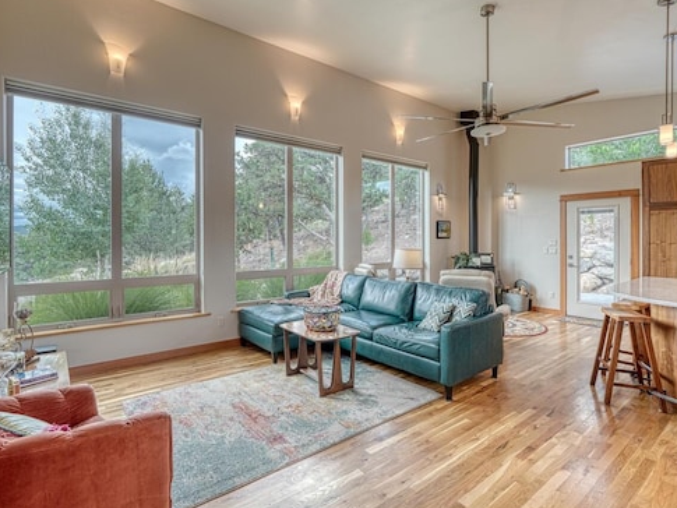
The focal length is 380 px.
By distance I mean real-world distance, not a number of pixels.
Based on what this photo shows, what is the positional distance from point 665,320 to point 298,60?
16.7ft

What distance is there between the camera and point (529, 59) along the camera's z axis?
5038 millimetres

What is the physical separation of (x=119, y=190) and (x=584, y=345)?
19.1ft

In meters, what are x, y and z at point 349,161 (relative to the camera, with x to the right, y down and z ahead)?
(0.18, -1.48, 5.92)

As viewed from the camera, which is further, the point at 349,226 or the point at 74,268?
the point at 349,226

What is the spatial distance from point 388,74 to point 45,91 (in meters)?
4.46

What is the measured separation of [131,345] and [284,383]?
69.2 inches

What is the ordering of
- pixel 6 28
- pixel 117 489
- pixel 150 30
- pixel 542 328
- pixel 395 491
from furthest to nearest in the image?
1. pixel 542 328
2. pixel 150 30
3. pixel 6 28
4. pixel 395 491
5. pixel 117 489

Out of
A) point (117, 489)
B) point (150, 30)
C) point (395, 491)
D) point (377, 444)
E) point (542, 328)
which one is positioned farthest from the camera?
point (542, 328)

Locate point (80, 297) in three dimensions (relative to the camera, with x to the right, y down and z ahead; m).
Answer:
(-2.63, 0.44, 3.83)

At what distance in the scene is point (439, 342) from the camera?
3289 millimetres

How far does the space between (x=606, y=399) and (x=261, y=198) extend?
4.27 metres

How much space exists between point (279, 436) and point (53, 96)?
12.3ft

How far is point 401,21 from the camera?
4.22m

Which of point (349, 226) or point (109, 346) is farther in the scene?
point (349, 226)

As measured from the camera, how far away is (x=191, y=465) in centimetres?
231

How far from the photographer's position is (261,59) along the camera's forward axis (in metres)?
4.88

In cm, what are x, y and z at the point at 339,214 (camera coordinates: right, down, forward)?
(2, -63, 588)

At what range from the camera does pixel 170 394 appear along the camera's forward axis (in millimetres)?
3328

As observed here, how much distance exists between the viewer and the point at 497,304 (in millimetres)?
7197

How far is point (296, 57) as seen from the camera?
17.1 feet

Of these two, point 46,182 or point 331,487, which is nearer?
point 331,487

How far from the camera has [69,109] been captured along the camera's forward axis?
372cm
